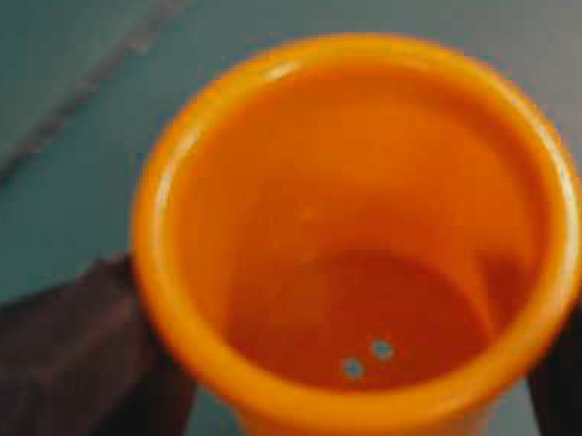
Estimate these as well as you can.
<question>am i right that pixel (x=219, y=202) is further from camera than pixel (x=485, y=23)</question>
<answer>No.</answer>
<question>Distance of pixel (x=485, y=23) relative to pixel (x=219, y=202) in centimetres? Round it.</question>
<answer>~14 cm.</answer>
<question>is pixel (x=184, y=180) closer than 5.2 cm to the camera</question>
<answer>No.</answer>
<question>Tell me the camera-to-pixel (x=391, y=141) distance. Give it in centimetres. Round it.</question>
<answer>~14 cm.</answer>
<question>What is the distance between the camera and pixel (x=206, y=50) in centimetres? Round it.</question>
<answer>~25 cm.</answer>
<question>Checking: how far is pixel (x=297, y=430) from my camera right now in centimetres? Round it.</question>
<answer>~10 cm.</answer>
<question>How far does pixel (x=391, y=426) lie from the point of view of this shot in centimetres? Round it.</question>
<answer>~10 cm.</answer>
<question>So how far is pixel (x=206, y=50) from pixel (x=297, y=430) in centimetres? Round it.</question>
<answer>~17 cm.</answer>
